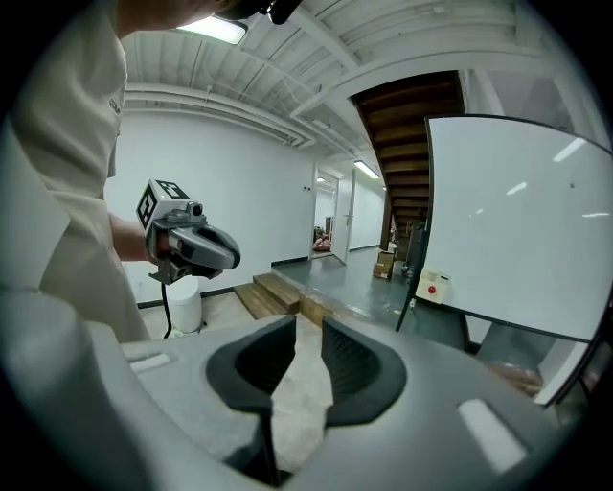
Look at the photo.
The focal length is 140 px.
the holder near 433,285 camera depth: 0.5 m
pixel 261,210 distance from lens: 2.2 m
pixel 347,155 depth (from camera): 2.8 m
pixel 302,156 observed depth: 2.6 m
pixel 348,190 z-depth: 3.0 m
